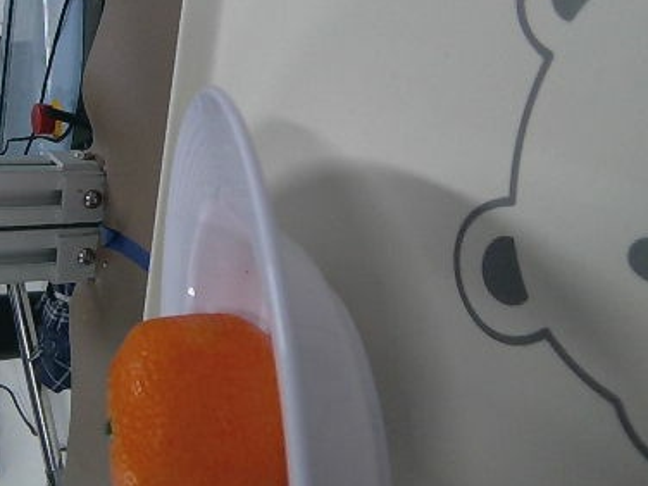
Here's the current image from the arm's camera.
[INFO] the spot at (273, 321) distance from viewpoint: 6.1 in
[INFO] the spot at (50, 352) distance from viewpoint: 28.2 in
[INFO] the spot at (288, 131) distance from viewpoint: 10.8 in
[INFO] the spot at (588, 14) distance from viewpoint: 7.0 in
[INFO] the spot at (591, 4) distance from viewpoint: 7.0 in
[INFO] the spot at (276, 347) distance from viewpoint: 6.1 in
